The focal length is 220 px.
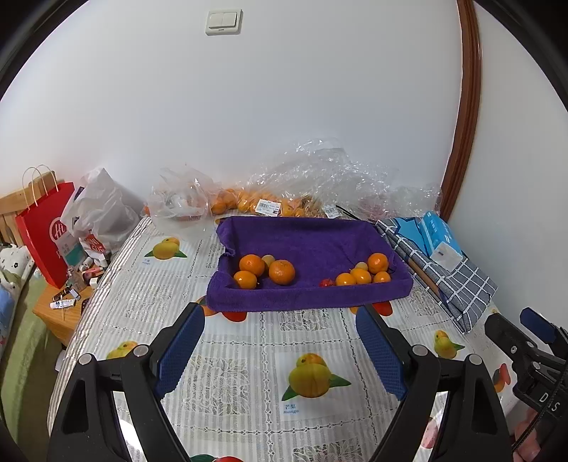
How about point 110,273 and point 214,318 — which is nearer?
point 214,318

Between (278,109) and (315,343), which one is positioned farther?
(278,109)

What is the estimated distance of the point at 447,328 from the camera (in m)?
0.298

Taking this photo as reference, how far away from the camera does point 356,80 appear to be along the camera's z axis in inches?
17.34

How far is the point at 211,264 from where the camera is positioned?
1.240ft

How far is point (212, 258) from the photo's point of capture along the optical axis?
39.2 cm

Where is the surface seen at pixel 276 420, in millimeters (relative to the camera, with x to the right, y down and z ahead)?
(-4, 191, 184)

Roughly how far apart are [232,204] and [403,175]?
0.544m

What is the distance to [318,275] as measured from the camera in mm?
380

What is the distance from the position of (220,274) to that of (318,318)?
159mm

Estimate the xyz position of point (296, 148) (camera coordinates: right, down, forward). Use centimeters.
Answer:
(4.4, -26.7, 54.7)

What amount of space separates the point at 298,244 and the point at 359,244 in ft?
0.453

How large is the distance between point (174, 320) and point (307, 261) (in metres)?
0.253

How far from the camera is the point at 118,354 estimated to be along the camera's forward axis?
0.207 meters

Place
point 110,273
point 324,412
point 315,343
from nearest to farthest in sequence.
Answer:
point 324,412 → point 315,343 → point 110,273

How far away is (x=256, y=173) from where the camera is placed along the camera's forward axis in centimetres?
56.4

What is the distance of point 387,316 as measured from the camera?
0.323 m

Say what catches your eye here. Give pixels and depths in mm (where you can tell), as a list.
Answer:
- small red fruit (326, 283): 346 mm
- side table (60, 313)
- purple towel (305, 242): 458 mm
- red paper bag (43, 227)
